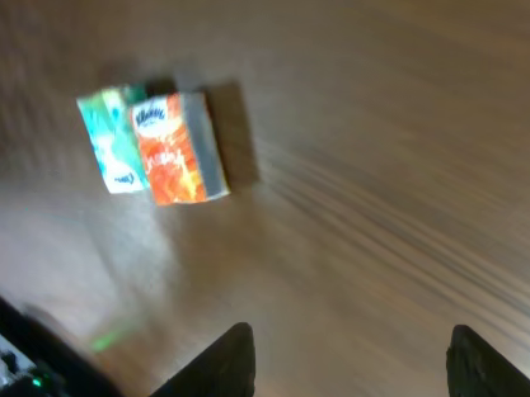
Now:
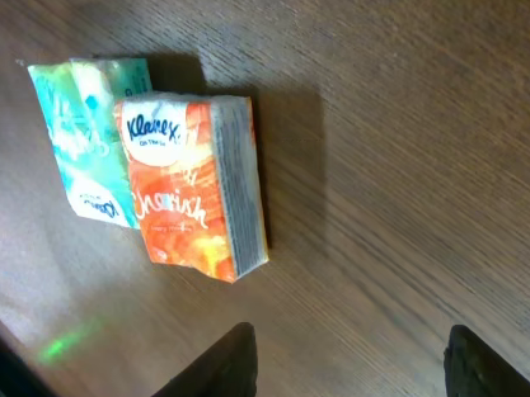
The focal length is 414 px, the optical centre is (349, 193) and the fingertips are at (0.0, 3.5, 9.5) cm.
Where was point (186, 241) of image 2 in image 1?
[175, 181]
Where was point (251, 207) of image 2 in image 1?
[211, 154]
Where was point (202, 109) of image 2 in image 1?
[175, 96]
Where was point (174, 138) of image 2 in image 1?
[162, 117]
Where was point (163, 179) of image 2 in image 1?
[158, 144]
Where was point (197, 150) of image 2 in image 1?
[175, 121]
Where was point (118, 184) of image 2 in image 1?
[133, 159]
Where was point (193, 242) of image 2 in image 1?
[180, 180]
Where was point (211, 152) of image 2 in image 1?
[182, 120]
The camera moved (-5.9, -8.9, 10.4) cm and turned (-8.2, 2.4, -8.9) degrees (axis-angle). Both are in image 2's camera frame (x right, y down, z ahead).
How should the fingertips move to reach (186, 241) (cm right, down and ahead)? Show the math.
Same point in image 1: (175, 181)
Lens distortion: small
Corrected for the turn = (175, 181) rotated by (8.2, -2.4, 8.9) degrees = (159, 91)
Parallax in y = 91 − 241 = -150 px
Pixels from centre = 91 − 193 = -102 px
Depth = (focal length × move down − pixels from centre × move ahead) ÷ parallax = (414 × (-8.9) − (-102) × 10.4) ÷ (-150) = (-3684.6 − (-1060.8)) ÷ (-150) = -2623.8 ÷ (-150) = 17.5 cm
Right of the camera = (x − centre x) × depth ÷ focal length = (186 − 349) × 17.5 ÷ 414 = -6.9 cm
Down from the camera = (y − centre y) × depth ÷ focal length = (241 − 193) × 17.5 ÷ 414 = 2.0 cm
From the fingertips = (right, down, depth) − fingertips = (-6.9, 2.0, 17.5) − (0.0, 3.5, 9.5) = (-6.9, -1.5, 8.0) cm
Between the fingers? no
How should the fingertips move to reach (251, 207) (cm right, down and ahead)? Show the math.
Same point in image 1: (211, 154)
Lens distortion: small
Corrected for the turn = (211, 154) rotated by (8.2, -2.4, 8.9) degrees = (200, 69)
Parallax in y = 69 − 207 = -138 px
Pixels from centre = 69 − 193 = -124 px
Depth = (focal length × move down − pixels from centre × move ahead) ÷ parallax = (414 × (-8.9) − (-124) × 10.4) ÷ (-138) = (-3684.6 − (-1289.6)) ÷ (-138) = -2395 ÷ (-138) = 17.4 cm
Right of the camera = (x − centre x) × depth ÷ focal length = (251 − 349) × 17.4 ÷ 414 = -4.1 cm
Down from the camera = (y − centre y) × depth ÷ focal length = (207 − 193) × 17.4 ÷ 414 = 0.6 cm
From the fingertips = (right, down, depth) − fingertips = (-4.1, 0.6, 17.4) − (0.0, 3.5, 9.5) = (-4.1, -2.9, 7.9) cm
Between the fingers? no
